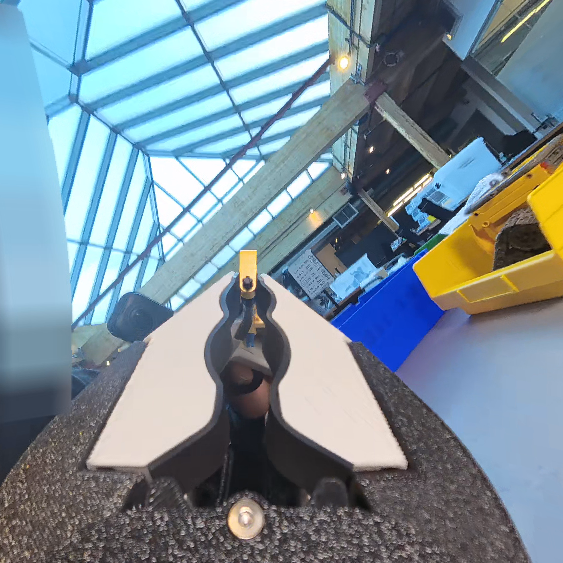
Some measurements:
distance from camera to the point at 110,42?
4.20m
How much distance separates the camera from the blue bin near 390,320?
0.52m
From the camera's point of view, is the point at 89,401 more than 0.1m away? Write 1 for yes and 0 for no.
0
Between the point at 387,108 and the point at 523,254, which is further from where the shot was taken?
The point at 387,108
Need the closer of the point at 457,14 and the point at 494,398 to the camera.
The point at 494,398
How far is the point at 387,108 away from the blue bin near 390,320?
5.56m
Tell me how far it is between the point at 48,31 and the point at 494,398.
5.10m
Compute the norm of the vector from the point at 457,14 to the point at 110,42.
4.67m
